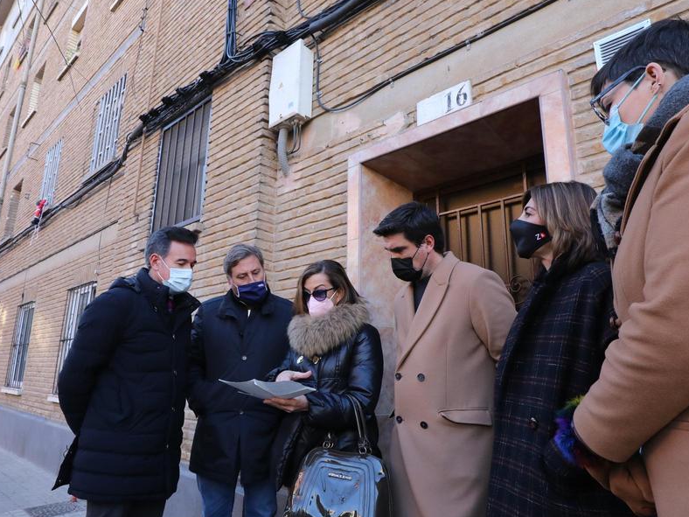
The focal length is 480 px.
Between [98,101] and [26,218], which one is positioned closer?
[98,101]

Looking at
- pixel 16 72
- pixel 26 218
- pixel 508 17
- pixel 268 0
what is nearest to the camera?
pixel 508 17

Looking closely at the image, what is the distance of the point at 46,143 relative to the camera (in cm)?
1031

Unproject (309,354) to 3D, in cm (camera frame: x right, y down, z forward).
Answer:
(-18, 50, 251)

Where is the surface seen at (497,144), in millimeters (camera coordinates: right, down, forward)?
(1028, -770, 3361)

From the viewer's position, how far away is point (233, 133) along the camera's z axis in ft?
15.5

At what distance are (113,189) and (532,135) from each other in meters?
6.01

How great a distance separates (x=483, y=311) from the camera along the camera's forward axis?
208 cm

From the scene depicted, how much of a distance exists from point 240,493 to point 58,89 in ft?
34.1

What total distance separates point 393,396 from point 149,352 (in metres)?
1.51

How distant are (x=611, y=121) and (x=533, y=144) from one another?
6.45 ft

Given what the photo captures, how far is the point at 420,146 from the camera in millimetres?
3485

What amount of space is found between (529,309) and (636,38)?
0.85 meters

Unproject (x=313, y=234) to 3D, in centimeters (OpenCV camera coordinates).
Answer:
(-26, -20, 393)

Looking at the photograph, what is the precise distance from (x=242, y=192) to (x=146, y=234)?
191cm

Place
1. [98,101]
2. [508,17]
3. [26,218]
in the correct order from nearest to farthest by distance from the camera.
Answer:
[508,17], [98,101], [26,218]

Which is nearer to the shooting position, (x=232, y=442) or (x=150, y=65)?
(x=232, y=442)

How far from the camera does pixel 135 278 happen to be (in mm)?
2609

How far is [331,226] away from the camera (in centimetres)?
380

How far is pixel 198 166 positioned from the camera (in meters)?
5.21

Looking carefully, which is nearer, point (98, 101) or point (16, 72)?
point (98, 101)

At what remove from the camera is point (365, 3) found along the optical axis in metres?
4.03

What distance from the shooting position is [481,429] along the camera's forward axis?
2.02m
